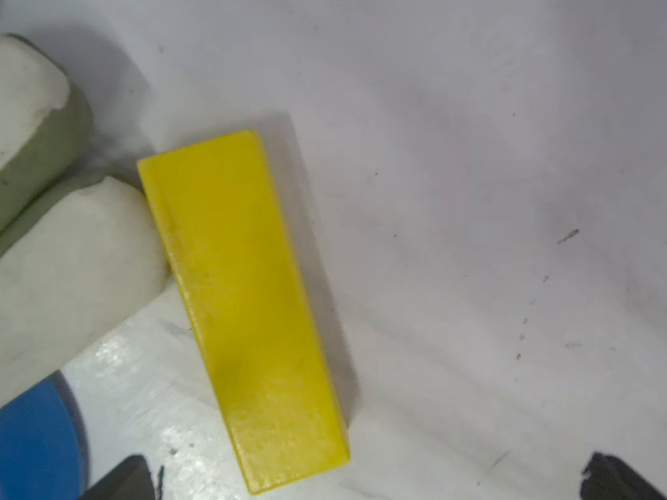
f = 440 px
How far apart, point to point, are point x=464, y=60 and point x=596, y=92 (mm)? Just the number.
43

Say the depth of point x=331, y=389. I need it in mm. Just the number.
128

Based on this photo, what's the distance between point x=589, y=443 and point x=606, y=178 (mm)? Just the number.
86

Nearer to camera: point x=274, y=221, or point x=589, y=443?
point x=274, y=221

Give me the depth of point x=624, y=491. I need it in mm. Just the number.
79

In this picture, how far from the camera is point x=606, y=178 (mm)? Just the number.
132

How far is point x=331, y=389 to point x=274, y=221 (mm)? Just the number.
48

